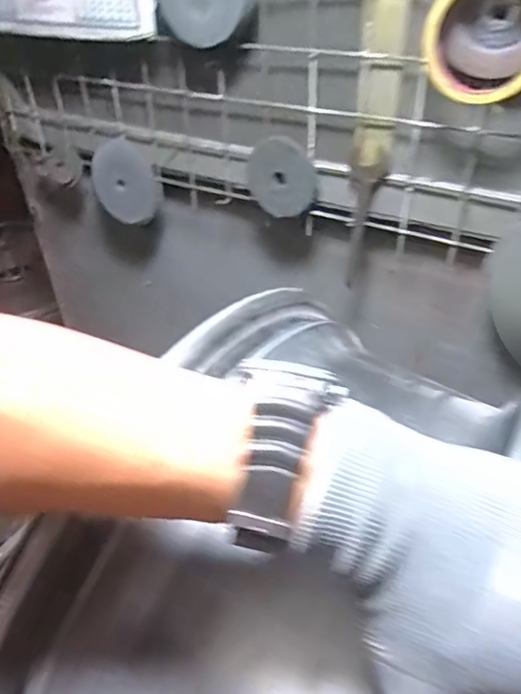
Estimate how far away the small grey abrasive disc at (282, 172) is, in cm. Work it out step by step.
Edge pixels: (281, 136), (281, 218)
Actual size ≈ 9.3 cm
Size in the image = 218 − 136 = 82 px
Focal length ≈ 560 px
Depth = focal length × actual size ÷ size in the image = 560 × 9.3 ÷ 82 = 63.5 cm
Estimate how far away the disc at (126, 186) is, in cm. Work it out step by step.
Edge pixels: (122, 137), (122, 224)
Actual size ≈ 11.8 cm
Size in the image = 224 − 137 = 87 px
Depth = focal length × actual size ÷ size in the image = 560 × 11.8 ÷ 87 = 76.0 cm
